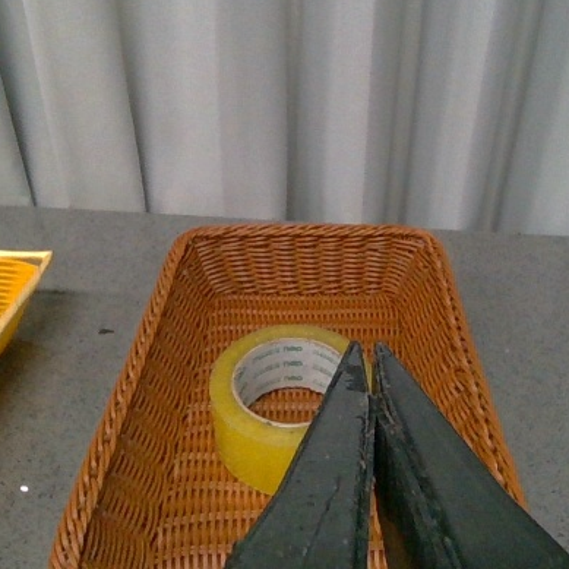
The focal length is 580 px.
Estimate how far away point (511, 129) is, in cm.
65.3
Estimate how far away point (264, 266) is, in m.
0.548
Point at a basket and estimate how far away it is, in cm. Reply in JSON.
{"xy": [154, 502], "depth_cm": 35.8}
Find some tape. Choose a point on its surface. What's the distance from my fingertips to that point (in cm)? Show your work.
Where the fingertips would meet: at (349, 356), depth ≈ 10.0 cm
Tape: at (275, 357), depth ≈ 42.5 cm
Forward = object depth - fingertip depth = 42.5 - 10.0 = 32.5 cm
Right of the fingertips ≈ -2.8 cm
Down from the fingertips ≈ 7.4 cm
Total distance = √(forward² + right² + down²) = √(32.5² + (-2.8)² + 7.4²) = 33.4 cm
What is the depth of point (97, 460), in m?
0.329
